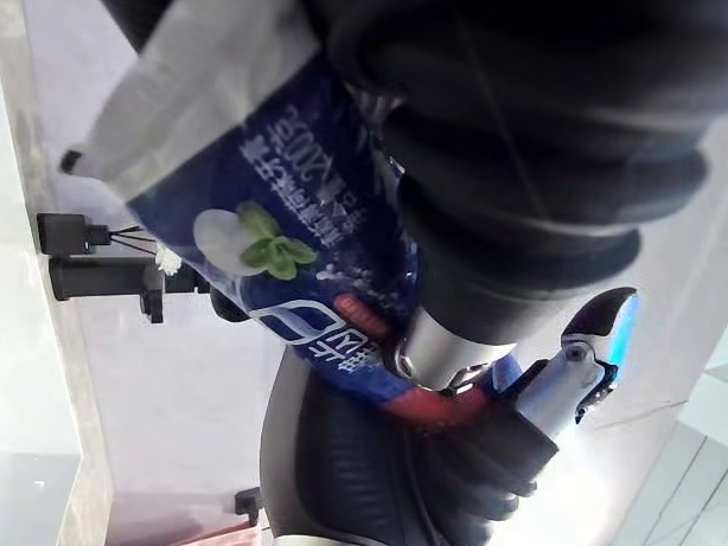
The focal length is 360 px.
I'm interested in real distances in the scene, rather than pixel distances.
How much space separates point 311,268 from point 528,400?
127 mm

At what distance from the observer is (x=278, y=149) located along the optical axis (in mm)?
74

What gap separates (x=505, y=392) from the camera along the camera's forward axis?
0.17 m

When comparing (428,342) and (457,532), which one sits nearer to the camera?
(428,342)

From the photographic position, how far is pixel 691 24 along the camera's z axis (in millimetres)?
33

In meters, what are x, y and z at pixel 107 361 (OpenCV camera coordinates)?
(-0.366, 0.127, 0.520)

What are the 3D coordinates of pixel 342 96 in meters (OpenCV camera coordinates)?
(-0.004, -0.034, 0.069)

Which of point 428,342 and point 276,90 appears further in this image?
point 428,342

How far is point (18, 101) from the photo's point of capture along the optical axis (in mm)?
352

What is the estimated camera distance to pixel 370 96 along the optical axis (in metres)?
0.07

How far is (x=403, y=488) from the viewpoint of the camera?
0.454ft

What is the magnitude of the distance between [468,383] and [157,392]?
0.60 meters

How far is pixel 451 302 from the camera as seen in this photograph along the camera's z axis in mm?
84

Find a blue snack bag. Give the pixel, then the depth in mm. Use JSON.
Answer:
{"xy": [308, 282], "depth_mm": 97}

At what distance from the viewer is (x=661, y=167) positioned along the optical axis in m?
0.04

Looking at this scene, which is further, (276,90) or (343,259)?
(343,259)

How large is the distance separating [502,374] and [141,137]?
19.9cm
